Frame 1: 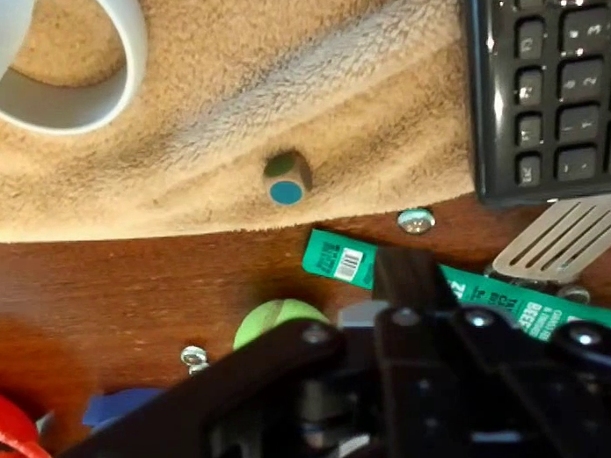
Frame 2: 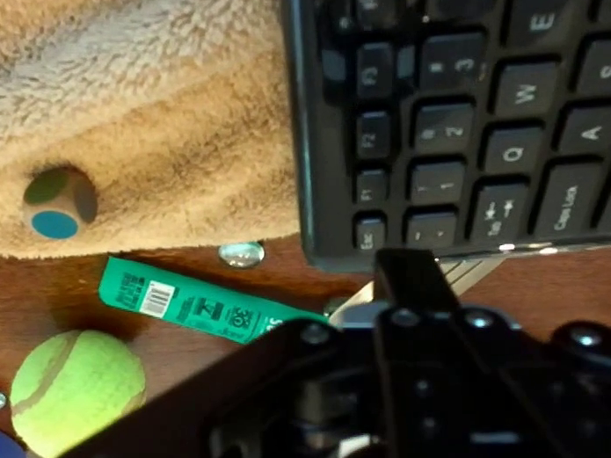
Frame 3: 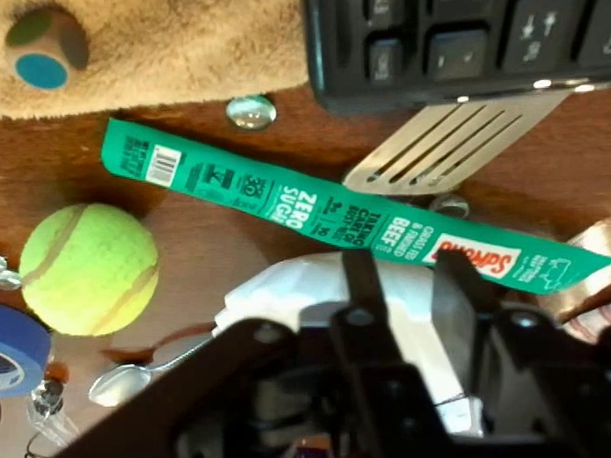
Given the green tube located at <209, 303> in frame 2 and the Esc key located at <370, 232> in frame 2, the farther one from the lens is the green tube.
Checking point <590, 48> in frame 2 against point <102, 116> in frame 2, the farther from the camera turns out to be point <102, 116> in frame 2.
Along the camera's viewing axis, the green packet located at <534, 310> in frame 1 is 37.3 centimetres out.
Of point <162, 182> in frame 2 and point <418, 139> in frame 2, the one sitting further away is point <162, 182> in frame 2.
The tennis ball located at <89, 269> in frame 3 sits 28.0 centimetres from the camera.
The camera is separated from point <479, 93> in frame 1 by 24.4 centimetres.
